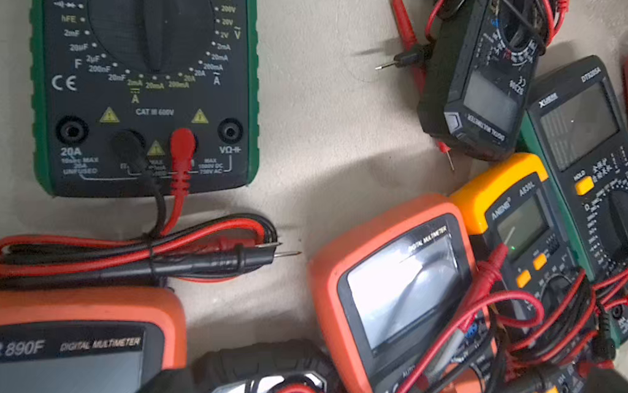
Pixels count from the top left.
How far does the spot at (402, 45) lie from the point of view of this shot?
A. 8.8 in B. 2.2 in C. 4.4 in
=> A
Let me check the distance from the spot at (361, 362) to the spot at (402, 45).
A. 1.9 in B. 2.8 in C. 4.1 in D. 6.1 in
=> D
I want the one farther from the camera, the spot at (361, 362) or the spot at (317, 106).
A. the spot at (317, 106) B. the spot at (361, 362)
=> A
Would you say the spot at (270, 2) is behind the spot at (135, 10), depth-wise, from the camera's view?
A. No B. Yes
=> B
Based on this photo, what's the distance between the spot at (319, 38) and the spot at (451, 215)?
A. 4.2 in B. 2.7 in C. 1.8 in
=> A
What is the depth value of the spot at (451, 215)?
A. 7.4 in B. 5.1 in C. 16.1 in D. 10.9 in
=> A
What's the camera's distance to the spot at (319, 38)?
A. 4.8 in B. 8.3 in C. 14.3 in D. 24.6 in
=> B
